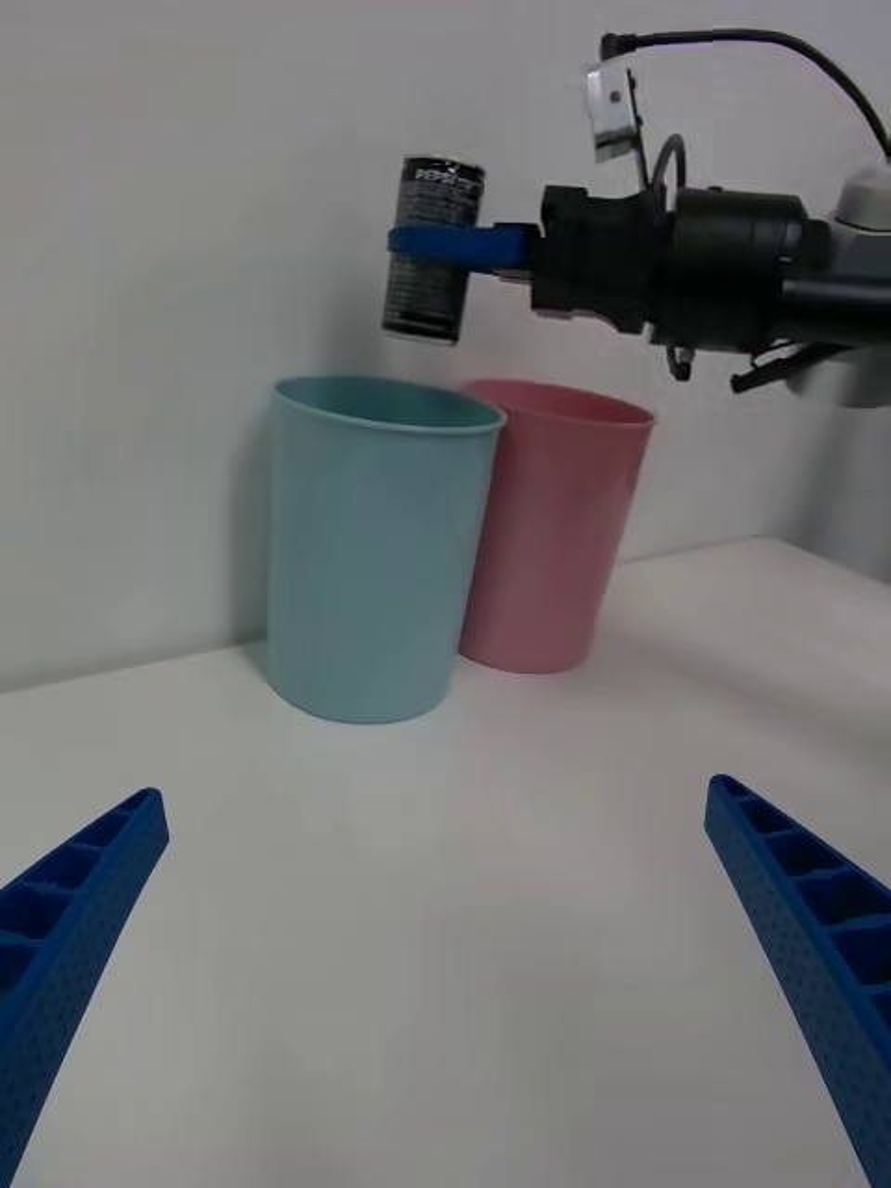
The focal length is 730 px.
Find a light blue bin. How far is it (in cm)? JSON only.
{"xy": [375, 516], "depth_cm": 43.8}
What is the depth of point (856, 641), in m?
0.74
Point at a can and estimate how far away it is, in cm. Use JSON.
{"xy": [418, 299], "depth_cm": 41.5}
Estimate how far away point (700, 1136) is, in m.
0.27
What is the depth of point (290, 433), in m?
0.44
